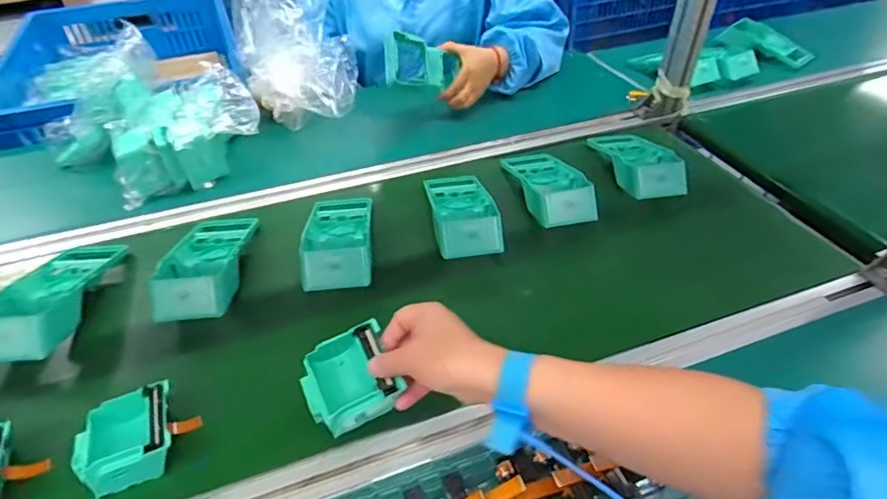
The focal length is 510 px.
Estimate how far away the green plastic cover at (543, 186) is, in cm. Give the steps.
Endpoints: (500, 160), (598, 218)
True size ≈ 16.5 cm
Apparent size = sqrt((598 - 500)^2 + (218 - 160)^2) = 114 px
Depth = focal length * true size / apparent size = 510 * 16.5 / 114 = 73.8 cm
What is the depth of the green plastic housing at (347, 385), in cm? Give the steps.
Endpoints: (313, 420), (402, 377)
True size ≈ 8.9 cm
Apparent size = sqrt((402 - 313)^2 + (420 - 377)^2) = 99 px
Depth = focal length * true size / apparent size = 510 * 8.9 / 99 = 45.8 cm
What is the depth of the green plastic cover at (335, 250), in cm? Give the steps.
Endpoints: (335, 199), (335, 289)
True size ≈ 11.7 cm
Apparent size = 289 - 199 = 90 px
Depth = focal length * true size / apparent size = 510 * 11.7 / 90 = 66.3 cm
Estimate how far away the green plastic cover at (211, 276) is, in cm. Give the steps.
Endpoints: (153, 320), (258, 219)
True size ≈ 17.8 cm
Apparent size = sqrt((258 - 153)^2 + (320 - 219)^2) = 146 px
Depth = focal length * true size / apparent size = 510 * 17.8 / 146 = 62.2 cm
